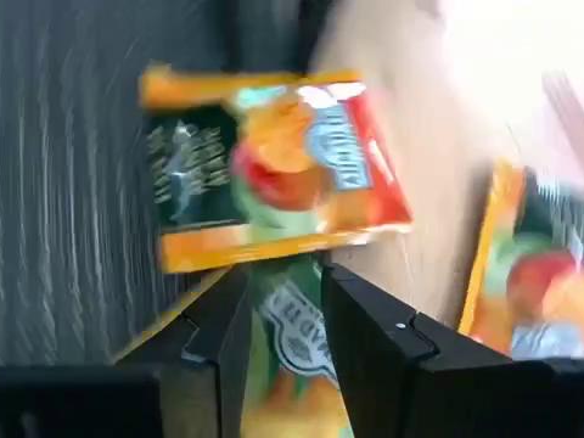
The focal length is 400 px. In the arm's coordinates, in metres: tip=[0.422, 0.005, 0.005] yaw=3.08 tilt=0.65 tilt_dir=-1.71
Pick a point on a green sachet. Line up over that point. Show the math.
Green sachet: at (296, 335)
Going straight down, the gripper lands at: (291, 285)
Error right in the picture ≈ 0.002 m
Error up in the picture ≈ -0.014 m
Picture right, in the arm's axes = (cos(yaw), sin(yaw)) = (cos(3.08), sin(3.08)) = (-0.998, 0.062)
Picture up, in the arm's axes = (-sin(yaw), cos(yaw)) = (-0.062, -0.998)
Move = error right * picture right + error up * picture up = 0.002 * (-0.998, 0.062) + (-0.014) * (-0.062, -0.998) = (-0.001, 0.014) m
Goal = tip + move = (0.422, 0.005) + (-0.001, 0.014) = (0.421, 0.019) m
Distance to move = sqrt((-0.001)^2 + 0.014^2) = 0.014 m
Lined up to begin with (within 0.02 m)? 0.014 < 0.02, so yes
